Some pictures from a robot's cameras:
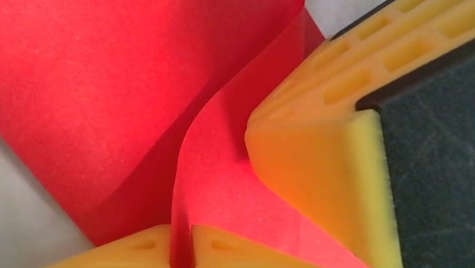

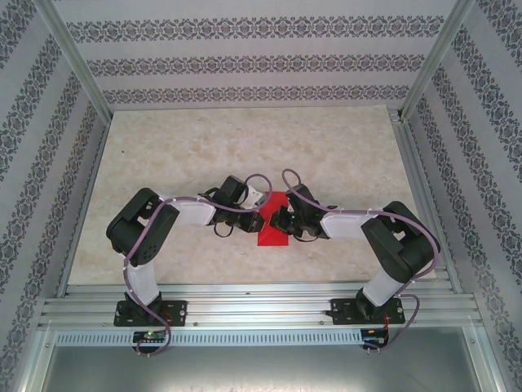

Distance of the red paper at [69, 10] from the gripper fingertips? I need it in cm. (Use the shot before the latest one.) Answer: 6.1
